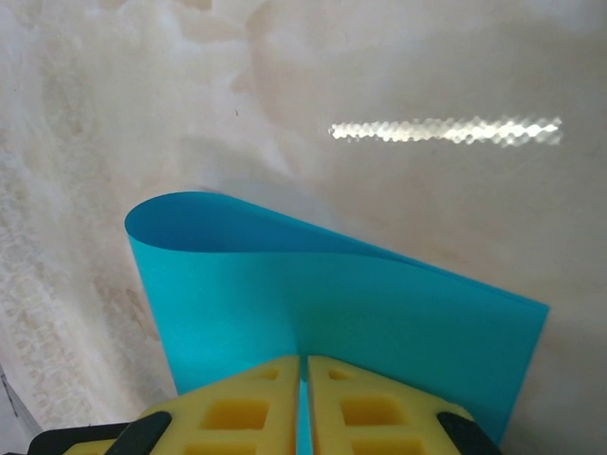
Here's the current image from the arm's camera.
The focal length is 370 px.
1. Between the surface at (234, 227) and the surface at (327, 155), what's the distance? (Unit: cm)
3.2
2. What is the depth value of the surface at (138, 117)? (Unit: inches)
4.4
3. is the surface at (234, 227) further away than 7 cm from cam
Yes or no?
Yes
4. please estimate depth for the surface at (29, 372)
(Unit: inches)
15.0
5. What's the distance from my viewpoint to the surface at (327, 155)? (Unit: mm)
73
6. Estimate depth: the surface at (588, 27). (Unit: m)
0.044
